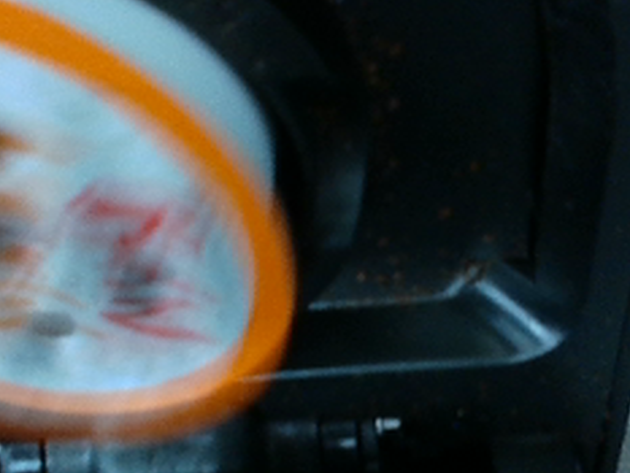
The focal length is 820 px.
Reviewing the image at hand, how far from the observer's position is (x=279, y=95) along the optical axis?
2.91 inches

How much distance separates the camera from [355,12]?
75 millimetres

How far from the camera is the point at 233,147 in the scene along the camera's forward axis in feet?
0.235

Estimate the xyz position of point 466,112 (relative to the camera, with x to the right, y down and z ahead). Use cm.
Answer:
(1.5, -1.3, 8.3)

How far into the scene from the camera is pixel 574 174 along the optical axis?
0.082m

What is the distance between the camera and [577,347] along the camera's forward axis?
98 millimetres

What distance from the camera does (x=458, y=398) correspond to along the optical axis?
106 mm

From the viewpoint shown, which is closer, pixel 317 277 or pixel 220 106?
pixel 220 106

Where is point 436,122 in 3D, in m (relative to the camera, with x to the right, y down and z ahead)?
(0.012, -0.012, 0.084)

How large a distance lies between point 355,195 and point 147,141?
25 millimetres

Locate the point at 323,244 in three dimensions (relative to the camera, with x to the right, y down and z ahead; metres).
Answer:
(0.001, 0.001, 0.088)

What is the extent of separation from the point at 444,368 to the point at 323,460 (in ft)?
0.073

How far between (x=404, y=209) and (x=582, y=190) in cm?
2.0

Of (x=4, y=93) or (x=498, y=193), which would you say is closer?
(x=4, y=93)

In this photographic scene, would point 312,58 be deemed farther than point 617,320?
No

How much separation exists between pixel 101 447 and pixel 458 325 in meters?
0.049

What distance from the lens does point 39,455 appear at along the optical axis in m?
0.114

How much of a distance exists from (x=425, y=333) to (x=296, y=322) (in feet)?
0.054

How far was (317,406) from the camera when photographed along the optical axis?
0.108 m

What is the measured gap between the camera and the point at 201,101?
69 mm
